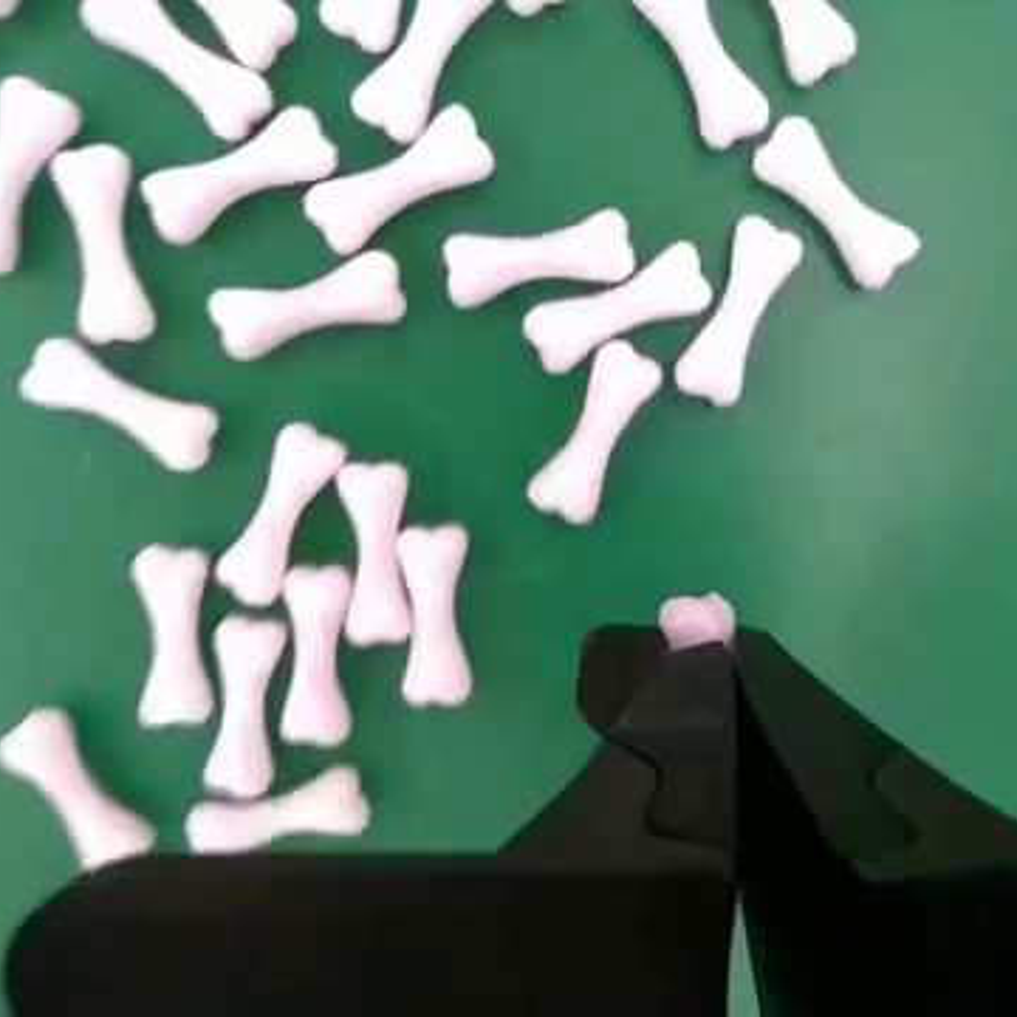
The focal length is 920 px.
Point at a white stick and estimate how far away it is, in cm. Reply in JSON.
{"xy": [566, 484], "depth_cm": 12.8}
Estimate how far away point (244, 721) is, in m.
0.129
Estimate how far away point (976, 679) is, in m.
0.138
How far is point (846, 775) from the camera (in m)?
0.070
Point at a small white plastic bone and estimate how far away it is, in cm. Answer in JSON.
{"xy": [354, 201], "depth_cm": 12.2}
